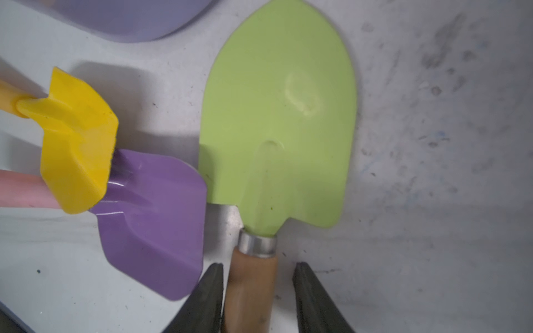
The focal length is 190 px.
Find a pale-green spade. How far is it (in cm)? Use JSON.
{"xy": [276, 121], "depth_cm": 8.6}
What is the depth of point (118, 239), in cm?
12.0
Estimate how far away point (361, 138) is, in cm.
8.6
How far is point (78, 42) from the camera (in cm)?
12.4
